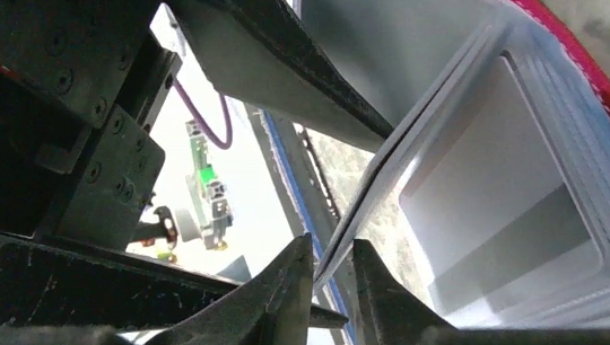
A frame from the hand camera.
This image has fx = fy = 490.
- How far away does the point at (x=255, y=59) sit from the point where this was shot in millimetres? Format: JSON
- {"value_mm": 142}
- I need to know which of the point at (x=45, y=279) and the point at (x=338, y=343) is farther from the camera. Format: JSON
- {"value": "point at (x=338, y=343)"}
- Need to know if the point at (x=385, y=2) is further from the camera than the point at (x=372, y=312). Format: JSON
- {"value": true}
